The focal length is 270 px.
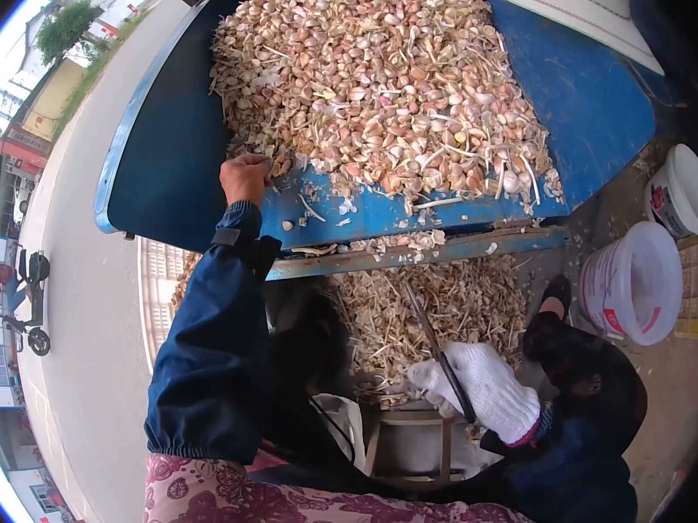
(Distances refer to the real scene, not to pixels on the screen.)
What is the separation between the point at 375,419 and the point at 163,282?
788 mm

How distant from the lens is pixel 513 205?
336 millimetres

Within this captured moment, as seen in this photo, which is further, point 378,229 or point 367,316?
point 367,316

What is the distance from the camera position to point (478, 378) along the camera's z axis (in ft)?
0.691

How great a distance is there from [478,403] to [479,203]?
269 mm

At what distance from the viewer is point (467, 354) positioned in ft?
0.786

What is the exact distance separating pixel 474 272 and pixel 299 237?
469mm

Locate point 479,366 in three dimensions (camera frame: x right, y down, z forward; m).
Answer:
(0.126, 0.099, 0.221)

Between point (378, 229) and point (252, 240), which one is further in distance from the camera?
point (378, 229)

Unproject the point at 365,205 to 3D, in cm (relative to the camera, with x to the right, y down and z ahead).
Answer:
(2.5, -8.5, 40.3)

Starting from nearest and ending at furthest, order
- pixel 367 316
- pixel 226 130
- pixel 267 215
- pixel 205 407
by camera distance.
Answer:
pixel 205 407 → pixel 267 215 → pixel 226 130 → pixel 367 316

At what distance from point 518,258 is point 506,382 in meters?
0.590

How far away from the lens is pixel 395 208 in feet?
1.268

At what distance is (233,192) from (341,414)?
674 millimetres

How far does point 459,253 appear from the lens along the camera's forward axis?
361 millimetres

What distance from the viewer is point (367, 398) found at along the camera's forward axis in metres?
0.711

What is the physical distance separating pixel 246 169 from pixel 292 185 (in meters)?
0.114

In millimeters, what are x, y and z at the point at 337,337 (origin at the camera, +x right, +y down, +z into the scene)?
(-32, 217, 740)

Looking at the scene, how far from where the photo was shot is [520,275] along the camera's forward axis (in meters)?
0.645

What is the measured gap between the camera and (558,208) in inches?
12.40

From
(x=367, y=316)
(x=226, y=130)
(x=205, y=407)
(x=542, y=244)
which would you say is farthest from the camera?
(x=367, y=316)

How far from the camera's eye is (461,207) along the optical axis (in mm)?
357
